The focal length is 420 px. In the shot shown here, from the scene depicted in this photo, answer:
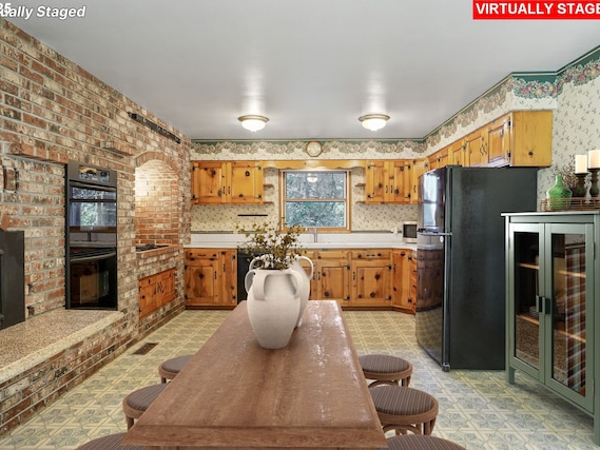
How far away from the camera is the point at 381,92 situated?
405 centimetres

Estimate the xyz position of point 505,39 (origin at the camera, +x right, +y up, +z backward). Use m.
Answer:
(1.42, 1.28, -2.89)

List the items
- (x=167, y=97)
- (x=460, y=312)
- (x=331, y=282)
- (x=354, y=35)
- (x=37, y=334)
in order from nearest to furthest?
(x=37, y=334) → (x=354, y=35) → (x=460, y=312) → (x=167, y=97) → (x=331, y=282)

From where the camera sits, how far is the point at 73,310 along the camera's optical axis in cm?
317

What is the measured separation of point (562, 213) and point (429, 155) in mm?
3586

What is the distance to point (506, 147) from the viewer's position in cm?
368

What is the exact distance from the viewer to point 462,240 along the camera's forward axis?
3.56 m

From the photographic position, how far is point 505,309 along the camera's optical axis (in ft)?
11.3

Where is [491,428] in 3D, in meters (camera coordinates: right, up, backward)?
(1.17, -1.24, -2.56)

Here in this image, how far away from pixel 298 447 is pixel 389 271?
16.4 ft

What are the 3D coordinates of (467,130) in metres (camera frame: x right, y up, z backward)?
(1.85, 1.05, -4.63)

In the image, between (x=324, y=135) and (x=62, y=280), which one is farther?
(x=324, y=135)

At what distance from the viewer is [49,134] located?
9.72ft

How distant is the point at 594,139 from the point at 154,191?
491 centimetres

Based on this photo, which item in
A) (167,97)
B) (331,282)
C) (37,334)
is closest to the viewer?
(37,334)

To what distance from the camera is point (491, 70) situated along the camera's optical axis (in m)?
3.49

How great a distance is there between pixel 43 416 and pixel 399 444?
2409 mm

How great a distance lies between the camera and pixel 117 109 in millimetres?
3999

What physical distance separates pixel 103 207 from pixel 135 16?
1726 millimetres

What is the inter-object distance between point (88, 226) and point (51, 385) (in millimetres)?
1213

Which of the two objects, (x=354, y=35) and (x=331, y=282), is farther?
(x=331, y=282)

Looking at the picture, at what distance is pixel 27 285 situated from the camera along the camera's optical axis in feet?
9.10
